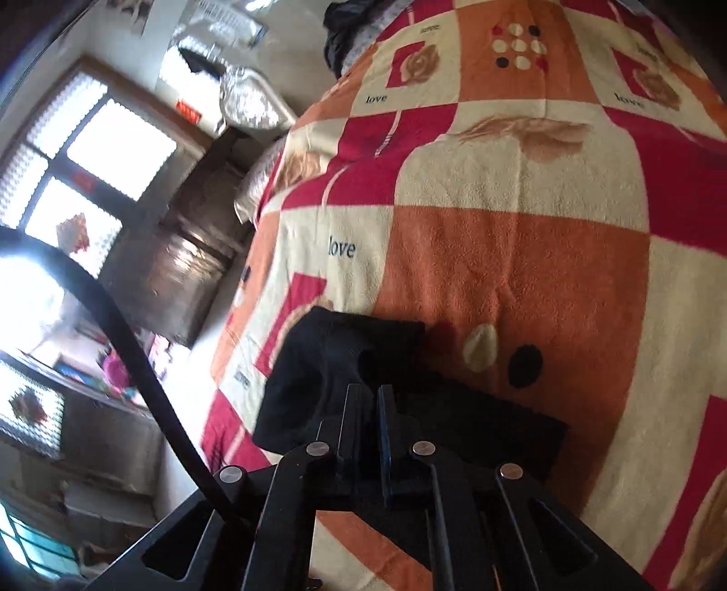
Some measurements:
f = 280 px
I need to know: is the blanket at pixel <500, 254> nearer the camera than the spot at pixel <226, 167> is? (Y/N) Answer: Y.
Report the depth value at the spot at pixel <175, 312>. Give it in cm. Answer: 212.4 cm.
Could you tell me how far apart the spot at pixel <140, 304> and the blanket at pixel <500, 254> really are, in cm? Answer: 263.4 cm.
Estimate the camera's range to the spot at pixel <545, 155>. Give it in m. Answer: 0.168 m.
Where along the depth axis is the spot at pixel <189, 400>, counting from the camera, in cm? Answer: 189.4 cm.
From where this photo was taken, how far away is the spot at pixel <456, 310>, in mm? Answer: 232 mm.
